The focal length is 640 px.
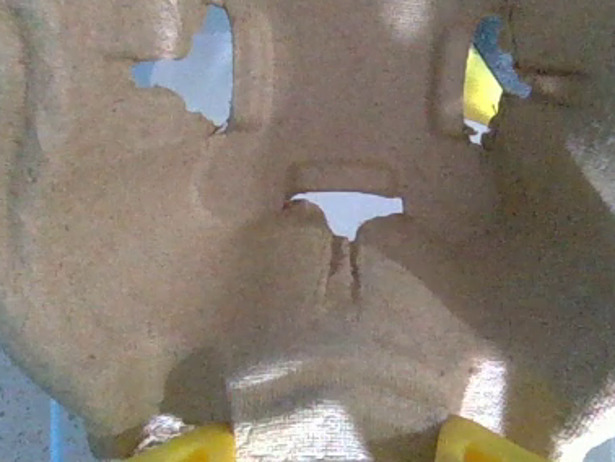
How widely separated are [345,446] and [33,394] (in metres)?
0.34

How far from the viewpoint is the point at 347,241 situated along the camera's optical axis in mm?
111

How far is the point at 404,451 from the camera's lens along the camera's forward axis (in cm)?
9.0

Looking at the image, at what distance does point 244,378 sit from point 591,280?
0.05 metres

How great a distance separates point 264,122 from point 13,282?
5.2 cm

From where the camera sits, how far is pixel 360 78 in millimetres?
114

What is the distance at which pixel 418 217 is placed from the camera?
0.12 meters

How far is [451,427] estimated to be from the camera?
8.7cm

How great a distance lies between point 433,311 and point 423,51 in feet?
0.15

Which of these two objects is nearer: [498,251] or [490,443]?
[490,443]

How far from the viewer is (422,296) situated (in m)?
0.10

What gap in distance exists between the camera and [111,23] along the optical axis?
0.295 ft

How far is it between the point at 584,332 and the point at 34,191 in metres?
0.08

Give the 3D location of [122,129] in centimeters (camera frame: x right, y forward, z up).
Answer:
(-2.8, 9.6, 1.5)

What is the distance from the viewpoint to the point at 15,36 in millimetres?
77

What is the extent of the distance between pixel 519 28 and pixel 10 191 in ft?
0.25

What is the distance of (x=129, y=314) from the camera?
0.318 ft

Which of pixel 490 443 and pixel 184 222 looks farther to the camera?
pixel 184 222

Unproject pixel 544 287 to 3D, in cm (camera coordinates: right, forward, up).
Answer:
(3.6, 9.5, -0.8)

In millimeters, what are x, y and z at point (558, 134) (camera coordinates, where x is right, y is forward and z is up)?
(37, 91, 14)
